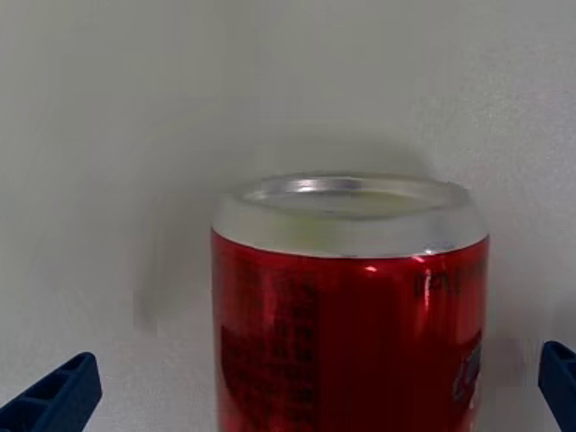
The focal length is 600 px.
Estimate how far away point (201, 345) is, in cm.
14.7
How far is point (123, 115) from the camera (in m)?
0.14
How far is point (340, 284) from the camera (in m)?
0.09
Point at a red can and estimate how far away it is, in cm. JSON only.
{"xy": [349, 422], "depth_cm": 9.7}
